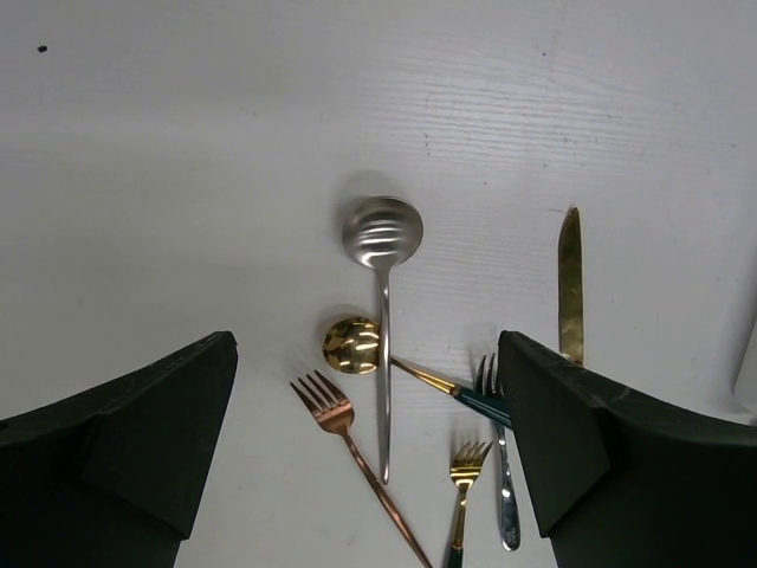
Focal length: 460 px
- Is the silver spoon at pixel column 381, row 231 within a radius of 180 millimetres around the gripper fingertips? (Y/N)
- Y
